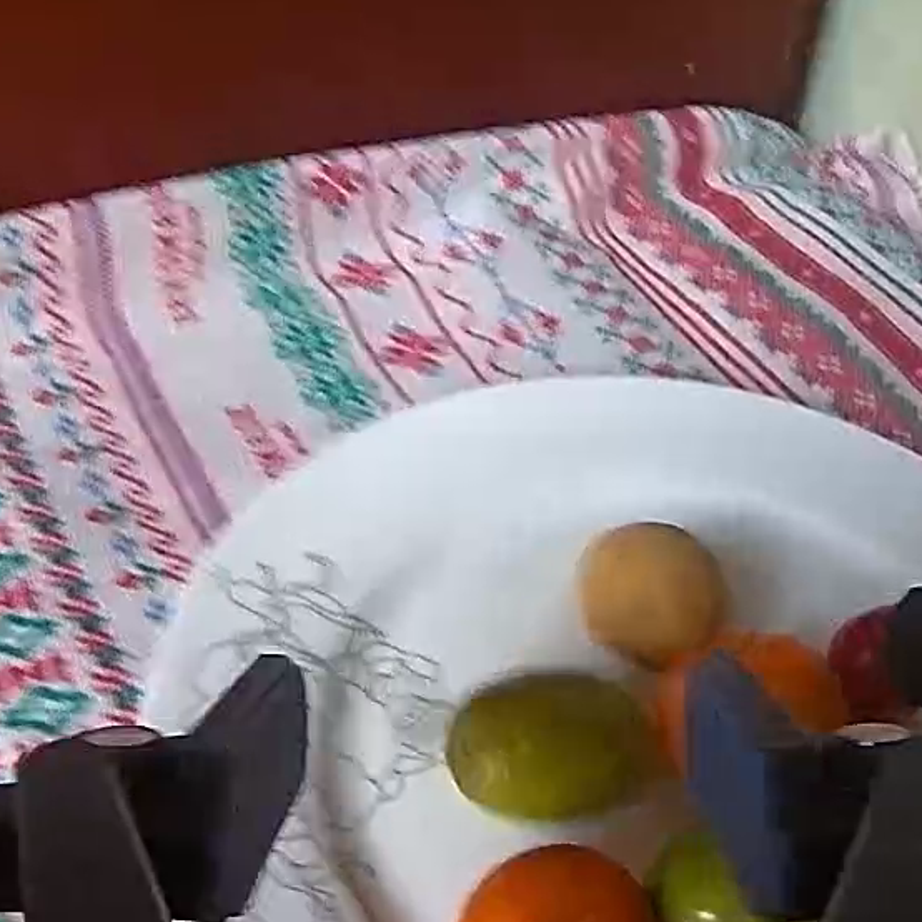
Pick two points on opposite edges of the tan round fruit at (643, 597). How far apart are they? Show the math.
Actual size ≈ 2.9 cm
Edges: (585, 625), (719, 562)
Size in the image = √((719 − 585)² + (625 − 562)²) = 148 px
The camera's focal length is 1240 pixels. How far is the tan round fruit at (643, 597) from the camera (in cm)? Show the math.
Depth = focal length × actual size ÷ size in the image = 1240 × 2.9 ÷ 148 = 24.3 cm
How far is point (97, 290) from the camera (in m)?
0.296
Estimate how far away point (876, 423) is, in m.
0.315
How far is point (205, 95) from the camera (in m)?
0.300
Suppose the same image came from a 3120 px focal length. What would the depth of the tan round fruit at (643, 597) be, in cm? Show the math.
Depth = focal length × actual size ÷ size in the image = 3120 × 2.9 ÷ 148 = 61.1 cm
